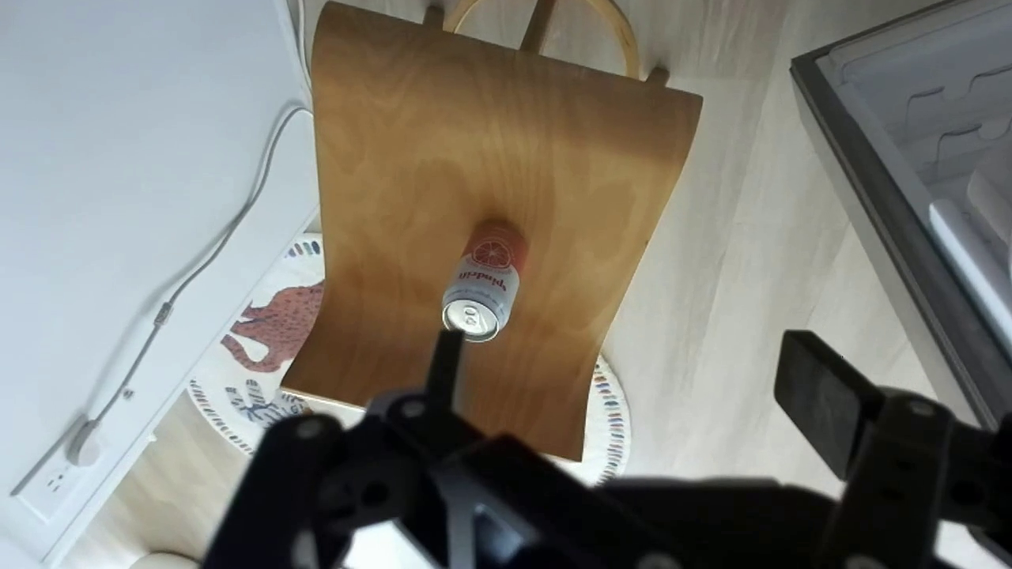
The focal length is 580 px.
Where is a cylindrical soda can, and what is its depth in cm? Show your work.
Location: (479, 295)
Opposite edges: (457, 268), (516, 294)
Apparent size = sqrt((516 - 457)**2 + (294 - 268)**2) = 64 px
Actual size ~ 6.3 cm
Depth = focal length * actual size / apparent size = 580 * 6.3 / 64 = 57.1 cm
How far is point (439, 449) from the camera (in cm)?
10.2
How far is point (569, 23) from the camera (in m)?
1.057
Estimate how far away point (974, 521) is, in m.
0.114
